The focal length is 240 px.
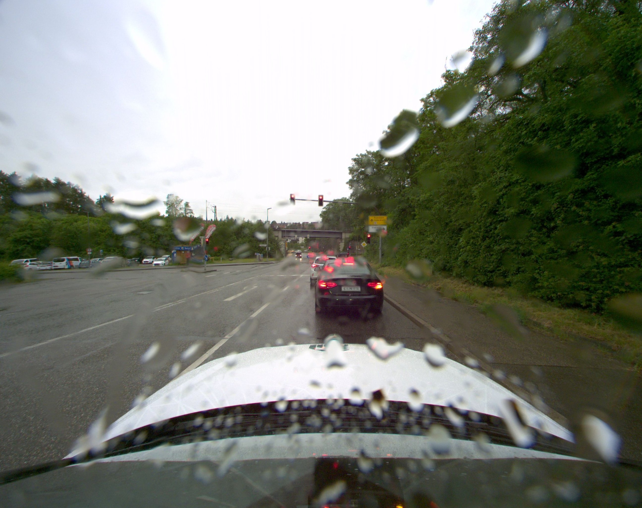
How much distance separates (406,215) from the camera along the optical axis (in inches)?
992

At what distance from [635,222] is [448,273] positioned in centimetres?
687

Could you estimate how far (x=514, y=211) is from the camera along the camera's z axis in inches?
251

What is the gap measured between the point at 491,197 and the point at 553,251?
273 centimetres

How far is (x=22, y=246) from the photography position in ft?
159

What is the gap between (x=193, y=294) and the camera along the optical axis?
9.56 meters

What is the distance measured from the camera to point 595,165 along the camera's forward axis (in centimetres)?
468

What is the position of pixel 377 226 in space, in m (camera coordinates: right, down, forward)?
(4.60, -2.30, 21.24)

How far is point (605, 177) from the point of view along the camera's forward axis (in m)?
4.67

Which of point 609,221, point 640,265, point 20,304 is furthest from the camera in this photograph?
point 20,304

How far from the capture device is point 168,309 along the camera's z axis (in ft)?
22.0

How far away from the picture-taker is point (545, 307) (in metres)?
5.43

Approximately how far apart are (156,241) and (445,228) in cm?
6110

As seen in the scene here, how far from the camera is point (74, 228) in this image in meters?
59.0

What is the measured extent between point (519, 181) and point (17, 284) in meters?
28.5

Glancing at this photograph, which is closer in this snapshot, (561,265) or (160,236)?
(561,265)

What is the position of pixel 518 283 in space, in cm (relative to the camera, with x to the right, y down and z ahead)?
(511, 81, 637)

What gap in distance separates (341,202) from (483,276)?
14762 millimetres

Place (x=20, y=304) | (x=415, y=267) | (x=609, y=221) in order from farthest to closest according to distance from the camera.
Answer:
(x=415, y=267), (x=20, y=304), (x=609, y=221)

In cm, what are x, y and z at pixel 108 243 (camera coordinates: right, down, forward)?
(-5114, -201, 5658)

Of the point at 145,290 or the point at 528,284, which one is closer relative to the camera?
the point at 528,284

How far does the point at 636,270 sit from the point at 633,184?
4.66ft

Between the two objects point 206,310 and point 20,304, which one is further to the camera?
point 20,304
